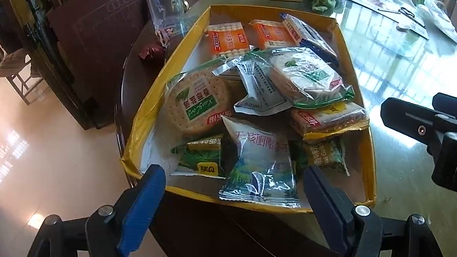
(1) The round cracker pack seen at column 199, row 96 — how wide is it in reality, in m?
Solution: It's about 0.073 m across.
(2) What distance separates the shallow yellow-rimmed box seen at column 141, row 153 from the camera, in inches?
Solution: That's 7.5 in.
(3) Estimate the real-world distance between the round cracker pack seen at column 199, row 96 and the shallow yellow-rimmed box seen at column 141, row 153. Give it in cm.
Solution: My estimate is 8.1 cm.
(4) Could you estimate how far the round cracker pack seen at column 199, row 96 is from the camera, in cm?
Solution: Depth: 21.3 cm.
